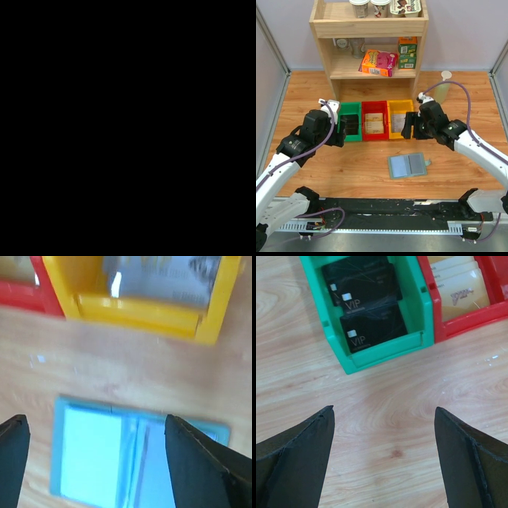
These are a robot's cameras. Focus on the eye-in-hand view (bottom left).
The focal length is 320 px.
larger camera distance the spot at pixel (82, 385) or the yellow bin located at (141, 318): spot at pixel (82, 385)
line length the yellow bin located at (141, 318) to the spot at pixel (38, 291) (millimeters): 85
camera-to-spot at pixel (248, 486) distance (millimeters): 70
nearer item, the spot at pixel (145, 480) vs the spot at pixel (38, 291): spot at pixel (38, 291)
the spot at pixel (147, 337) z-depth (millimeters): 277
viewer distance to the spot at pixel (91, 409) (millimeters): 297
